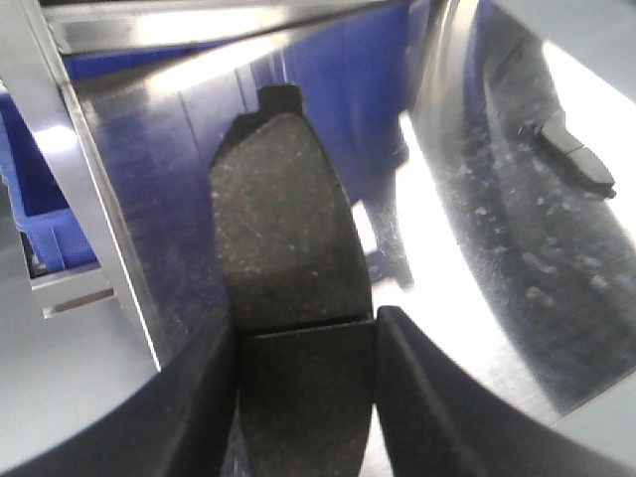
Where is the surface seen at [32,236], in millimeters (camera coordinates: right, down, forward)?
(-453, 31, 819)

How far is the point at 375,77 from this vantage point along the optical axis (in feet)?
2.005

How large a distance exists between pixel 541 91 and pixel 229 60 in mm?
389

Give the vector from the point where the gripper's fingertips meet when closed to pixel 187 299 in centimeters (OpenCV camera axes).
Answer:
(-9.9, 3.8, 28.8)

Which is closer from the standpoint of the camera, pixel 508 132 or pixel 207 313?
pixel 207 313

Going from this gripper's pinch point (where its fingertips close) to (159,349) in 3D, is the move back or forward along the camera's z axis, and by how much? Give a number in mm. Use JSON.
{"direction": "forward", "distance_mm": 261}

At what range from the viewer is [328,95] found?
0.583 m

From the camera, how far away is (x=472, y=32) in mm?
683

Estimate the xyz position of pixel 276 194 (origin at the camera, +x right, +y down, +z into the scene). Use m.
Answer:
(-0.007, -0.005, 0.112)

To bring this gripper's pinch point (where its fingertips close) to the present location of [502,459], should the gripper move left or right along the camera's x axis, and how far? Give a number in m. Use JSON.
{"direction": "right", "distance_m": 0.023}

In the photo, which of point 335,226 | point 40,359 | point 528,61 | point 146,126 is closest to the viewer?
point 335,226

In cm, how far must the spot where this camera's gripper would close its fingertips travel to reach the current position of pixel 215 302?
30.0

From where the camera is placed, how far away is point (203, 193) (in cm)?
47.8

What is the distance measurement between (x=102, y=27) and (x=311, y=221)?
0.535 meters

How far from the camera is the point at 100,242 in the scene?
77.2cm

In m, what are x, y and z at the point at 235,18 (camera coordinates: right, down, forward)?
(-0.089, -0.249, 0.617)

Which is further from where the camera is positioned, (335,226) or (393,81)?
(393,81)

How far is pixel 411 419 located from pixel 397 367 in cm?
1.1

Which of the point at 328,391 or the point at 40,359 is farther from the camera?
the point at 40,359

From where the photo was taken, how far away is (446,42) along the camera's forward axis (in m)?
0.666

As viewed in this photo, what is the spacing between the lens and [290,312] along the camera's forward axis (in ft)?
0.368

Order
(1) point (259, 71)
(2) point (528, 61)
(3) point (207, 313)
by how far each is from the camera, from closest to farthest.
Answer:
1. (3) point (207, 313)
2. (1) point (259, 71)
3. (2) point (528, 61)

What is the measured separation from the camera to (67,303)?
954 millimetres

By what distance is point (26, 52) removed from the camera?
1.687ft

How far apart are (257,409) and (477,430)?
67mm

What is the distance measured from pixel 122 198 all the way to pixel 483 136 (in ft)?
1.283

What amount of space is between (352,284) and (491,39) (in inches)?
26.22
